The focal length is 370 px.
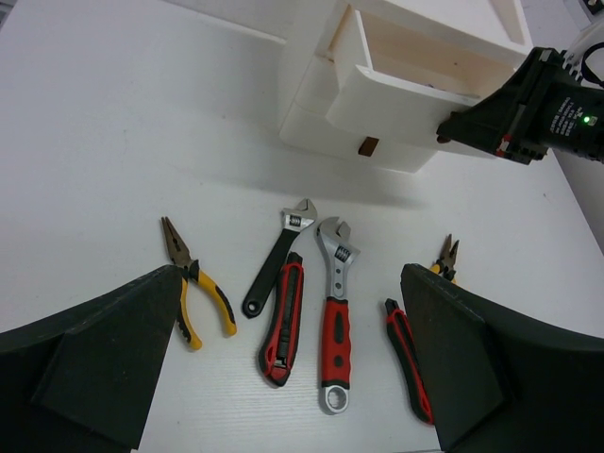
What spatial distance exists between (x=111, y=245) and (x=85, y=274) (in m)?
0.041

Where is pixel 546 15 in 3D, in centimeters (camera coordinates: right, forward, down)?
(45.0, 67.7, -40.1)

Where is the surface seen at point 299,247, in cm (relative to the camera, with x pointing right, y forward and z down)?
(-0.7, 49.4, 2.2)

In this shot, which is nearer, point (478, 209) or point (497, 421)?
point (497, 421)

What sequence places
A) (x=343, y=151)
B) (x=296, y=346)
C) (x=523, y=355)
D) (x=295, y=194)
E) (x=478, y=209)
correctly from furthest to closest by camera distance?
(x=478, y=209) → (x=343, y=151) → (x=295, y=194) → (x=296, y=346) → (x=523, y=355)

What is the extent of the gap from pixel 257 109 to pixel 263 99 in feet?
0.090

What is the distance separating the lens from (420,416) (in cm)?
43.5

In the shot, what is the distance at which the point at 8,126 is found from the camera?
43.2 centimetres

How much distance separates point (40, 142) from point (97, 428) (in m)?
0.462

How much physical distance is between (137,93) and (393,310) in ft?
1.526

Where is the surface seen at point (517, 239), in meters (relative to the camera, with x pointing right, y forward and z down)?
(0.387, 0.664, 0.014)

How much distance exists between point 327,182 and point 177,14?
0.396m

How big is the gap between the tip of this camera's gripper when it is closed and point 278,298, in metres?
0.296

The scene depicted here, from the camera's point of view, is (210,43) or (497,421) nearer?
(497,421)

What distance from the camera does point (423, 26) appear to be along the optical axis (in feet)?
1.367

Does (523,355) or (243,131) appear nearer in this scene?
(523,355)

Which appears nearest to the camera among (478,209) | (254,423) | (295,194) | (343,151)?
(254,423)

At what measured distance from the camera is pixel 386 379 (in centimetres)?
44.8

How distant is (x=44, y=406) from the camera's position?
0.073 m

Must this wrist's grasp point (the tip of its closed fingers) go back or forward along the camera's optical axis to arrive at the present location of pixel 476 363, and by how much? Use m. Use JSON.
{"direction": "back", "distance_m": 0.064}

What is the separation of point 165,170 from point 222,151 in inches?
3.38

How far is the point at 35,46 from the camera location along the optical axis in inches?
19.65

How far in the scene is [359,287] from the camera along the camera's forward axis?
497 mm

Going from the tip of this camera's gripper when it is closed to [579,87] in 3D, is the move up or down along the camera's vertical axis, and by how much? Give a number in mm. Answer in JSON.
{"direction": "up", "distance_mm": 138}

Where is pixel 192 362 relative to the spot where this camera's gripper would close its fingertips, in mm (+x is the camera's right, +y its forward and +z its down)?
(-111, 232, 120)

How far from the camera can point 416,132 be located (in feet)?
1.383

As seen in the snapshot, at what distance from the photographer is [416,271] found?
13.0 centimetres
